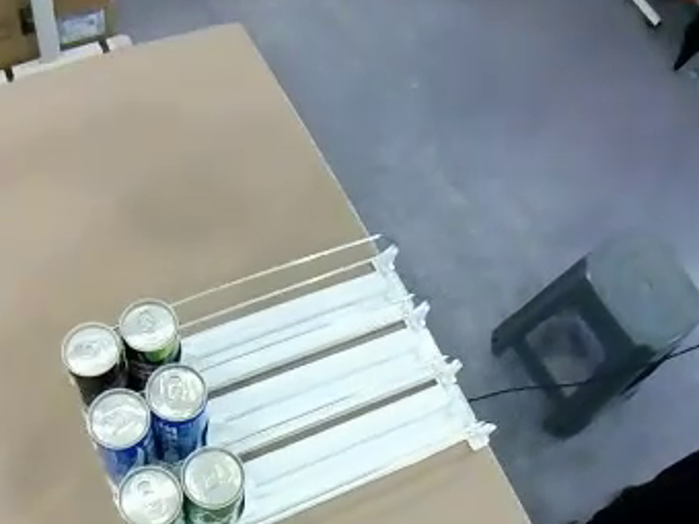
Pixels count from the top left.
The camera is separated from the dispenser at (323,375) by 2.5 feet.
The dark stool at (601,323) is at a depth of 5.0 feet.
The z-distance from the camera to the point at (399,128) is 7.1 feet.
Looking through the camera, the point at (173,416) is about 1.9 feet away.
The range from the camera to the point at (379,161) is 6.9 feet.
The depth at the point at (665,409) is 6.2 feet.
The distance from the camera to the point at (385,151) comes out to 7.0 feet.
